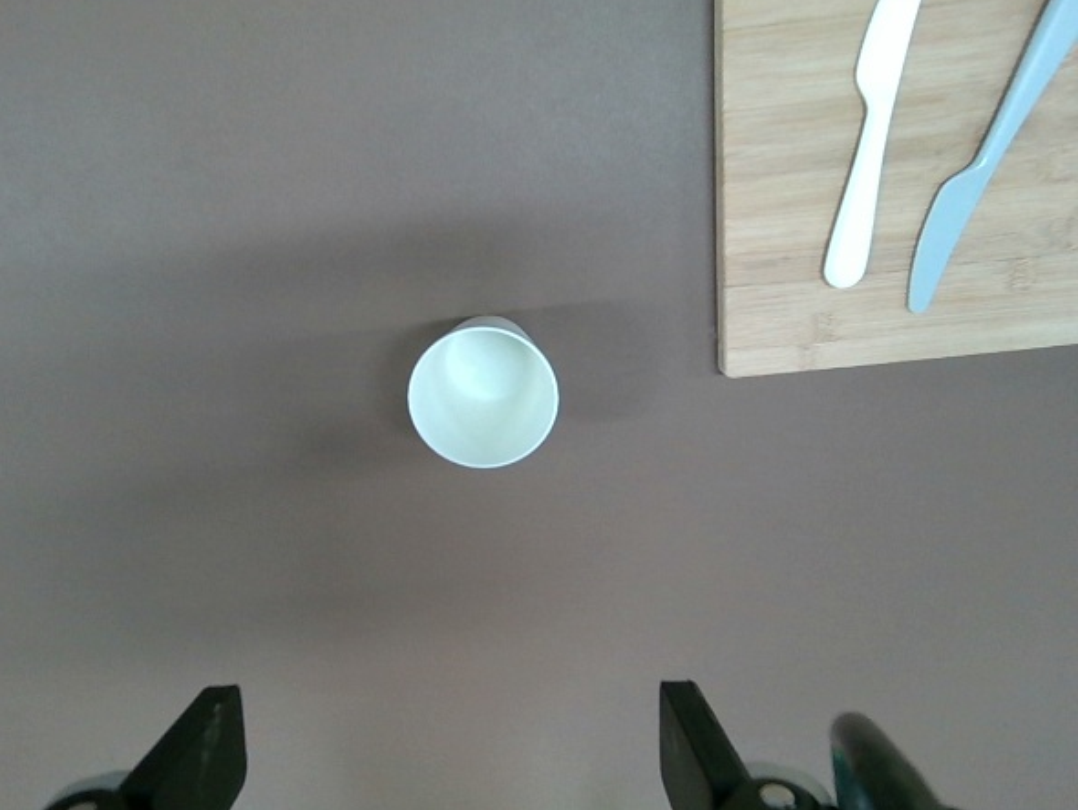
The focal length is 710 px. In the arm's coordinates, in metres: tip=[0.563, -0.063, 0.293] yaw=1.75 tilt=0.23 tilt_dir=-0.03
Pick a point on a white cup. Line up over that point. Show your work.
White cup: at (483, 388)
Going straight down, the gripper lands at: (497, 374)
Error right in the image ≈ -0.009 m
Error up in the image ≈ -0.010 m
Image right, in the arm's axes = (cos(yaw), sin(yaw)) = (cos(1.75), sin(1.75)) = (-0.178, 0.984)
Image up, in the arm's axes = (-sin(yaw), cos(yaw)) = (-0.984, -0.178)
Move = error right · image right + error up · image up = -0.009 · (-0.178, 0.984) + (-0.010) · (-0.984, -0.178) = (0.011, -0.007) m
Target = tip + move = (0.563, -0.063) + (0.011, -0.007) = (0.574, -0.070) m
Distance to move = √(0.011² + (-0.007)²) = 0.013 m
Already lined up (within 0.02 m)? 0.013 < 0.02, so yes
